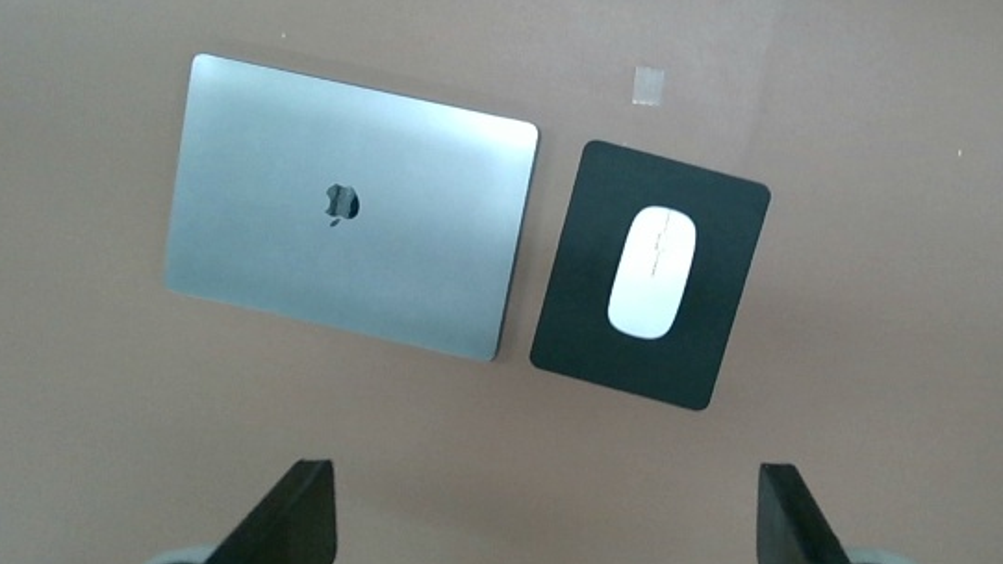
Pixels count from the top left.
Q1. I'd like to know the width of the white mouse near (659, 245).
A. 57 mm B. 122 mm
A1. A. 57 mm

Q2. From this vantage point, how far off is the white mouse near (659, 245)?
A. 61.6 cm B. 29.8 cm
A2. A. 61.6 cm

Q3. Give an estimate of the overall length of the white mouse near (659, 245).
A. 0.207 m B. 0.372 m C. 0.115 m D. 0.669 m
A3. C. 0.115 m

